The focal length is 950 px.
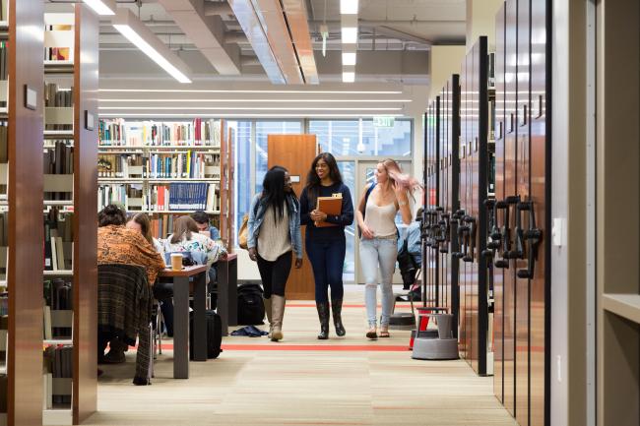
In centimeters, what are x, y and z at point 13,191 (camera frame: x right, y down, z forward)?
(-127, -9, 395)

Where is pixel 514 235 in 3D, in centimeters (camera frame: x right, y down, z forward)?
(93, 11, 456)

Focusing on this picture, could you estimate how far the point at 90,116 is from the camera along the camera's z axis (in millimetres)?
5137

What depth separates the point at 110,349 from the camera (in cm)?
707

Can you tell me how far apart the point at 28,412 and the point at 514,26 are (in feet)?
9.88

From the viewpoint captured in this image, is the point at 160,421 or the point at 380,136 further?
the point at 380,136

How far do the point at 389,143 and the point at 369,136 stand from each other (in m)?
0.37

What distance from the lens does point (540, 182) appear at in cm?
418

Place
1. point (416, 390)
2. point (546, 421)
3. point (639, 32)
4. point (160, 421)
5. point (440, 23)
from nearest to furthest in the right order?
point (639, 32) < point (546, 421) < point (160, 421) < point (416, 390) < point (440, 23)

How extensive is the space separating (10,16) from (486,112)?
10.5 feet

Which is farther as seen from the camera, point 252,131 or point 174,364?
point 252,131

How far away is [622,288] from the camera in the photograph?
3387mm

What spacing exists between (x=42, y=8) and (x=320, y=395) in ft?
9.13

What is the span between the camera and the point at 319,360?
23.7 feet

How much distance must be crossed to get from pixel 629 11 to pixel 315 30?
34.4 ft

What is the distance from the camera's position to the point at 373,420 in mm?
4988

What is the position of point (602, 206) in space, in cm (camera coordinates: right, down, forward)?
(101, -2, 342)

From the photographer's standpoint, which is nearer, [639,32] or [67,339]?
[639,32]

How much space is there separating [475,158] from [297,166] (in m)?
6.54

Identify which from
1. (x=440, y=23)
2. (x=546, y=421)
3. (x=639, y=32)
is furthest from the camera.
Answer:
(x=440, y=23)

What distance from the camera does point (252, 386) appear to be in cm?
607

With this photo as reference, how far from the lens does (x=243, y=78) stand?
16.4m

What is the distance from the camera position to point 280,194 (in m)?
8.25
